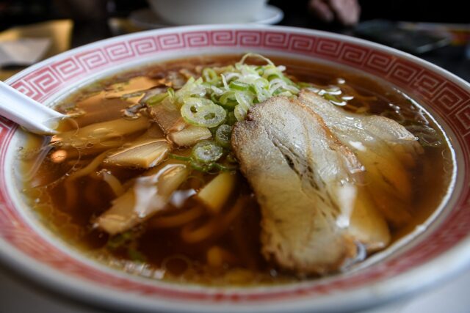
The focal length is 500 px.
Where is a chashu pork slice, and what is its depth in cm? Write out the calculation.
Position in the image: (299, 185)
Edges: (271, 98), (327, 273)
Span in pixels = √((327 − 271)² + (273 − 98)²) = 184 px
Physical span ≈ 7.3 cm
Depth = focal length × physical span ÷ span in pixels = 500 × 7.3 ÷ 184 = 19.8 cm
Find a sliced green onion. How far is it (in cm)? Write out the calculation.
Position in the image: (203, 112)
Edges: (181, 108), (225, 117)
Span in pixels = √((225 − 181)² + (117 − 108)²) = 45 px
Physical span ≈ 2.1 cm
Depth = focal length × physical span ÷ span in pixels = 500 × 2.1 ÷ 45 = 23.3 cm
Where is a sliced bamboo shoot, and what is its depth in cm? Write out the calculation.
Position in the image: (100, 132)
Edges: (51, 141), (148, 122)
Span in pixels = √((148 − 51)² + (141 − 122)²) = 99 px
Physical span ≈ 4.7 cm
Depth = focal length × physical span ÷ span in pixels = 500 × 4.7 ÷ 99 = 23.7 cm
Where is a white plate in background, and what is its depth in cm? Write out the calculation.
Position in the image: (157, 23)
Edges: (131, 20), (283, 15)
Span in pixels = √((283 − 131)² + (20 − 15)²) = 152 px
Physical span ≈ 12.6 cm
Depth = focal length × physical span ÷ span in pixels = 500 × 12.6 ÷ 152 = 41.4 cm
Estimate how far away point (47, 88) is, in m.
0.261
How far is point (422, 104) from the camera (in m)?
0.255
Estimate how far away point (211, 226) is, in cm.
19.6
